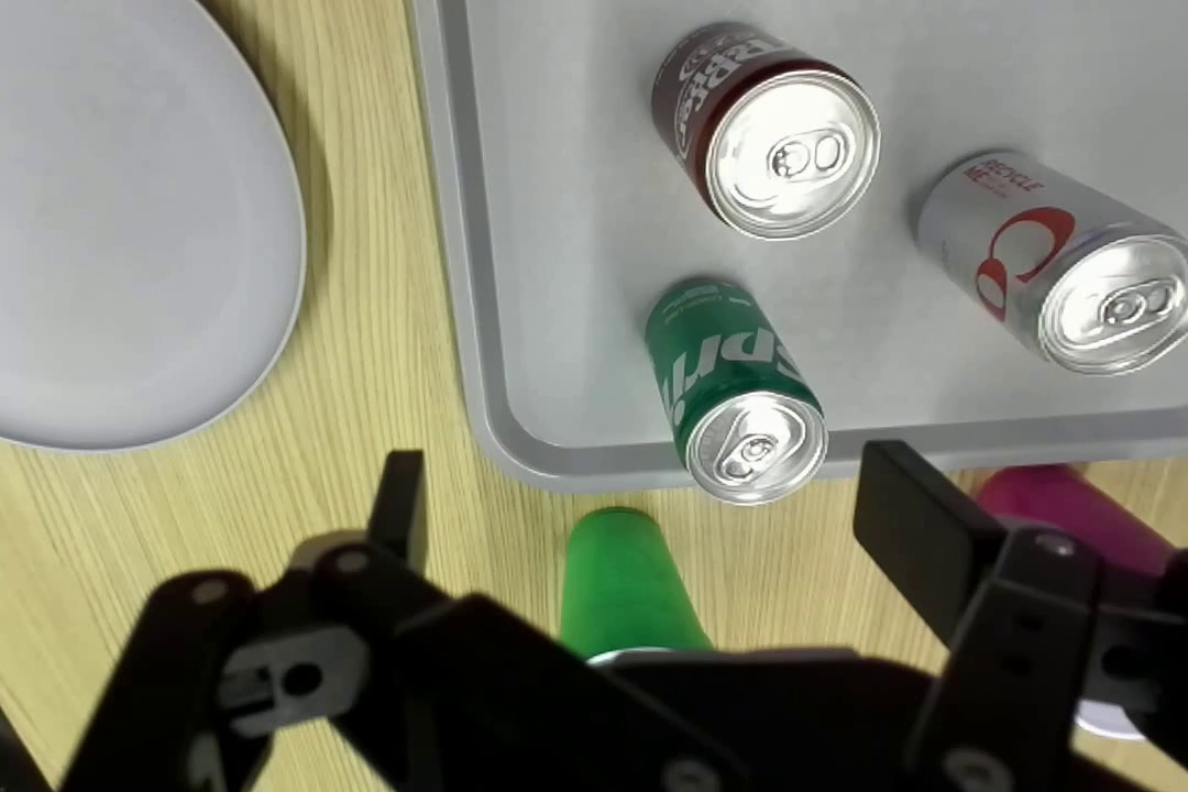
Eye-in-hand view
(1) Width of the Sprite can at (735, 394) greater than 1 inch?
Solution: yep
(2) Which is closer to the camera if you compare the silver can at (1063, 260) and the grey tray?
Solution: the silver can
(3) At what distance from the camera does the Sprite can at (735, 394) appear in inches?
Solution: about 11.7 inches
